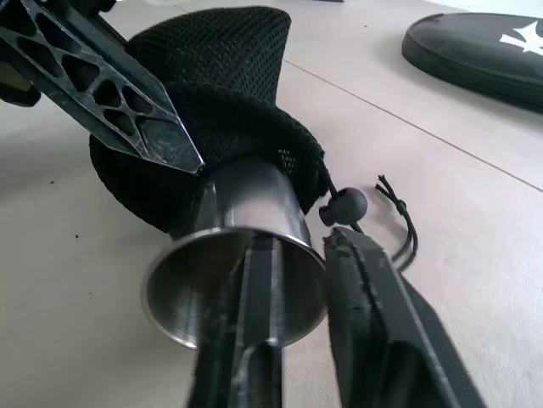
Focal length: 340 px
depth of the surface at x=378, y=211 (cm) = 18
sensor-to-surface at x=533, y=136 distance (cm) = 24
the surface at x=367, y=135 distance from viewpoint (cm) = 24
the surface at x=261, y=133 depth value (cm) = 12
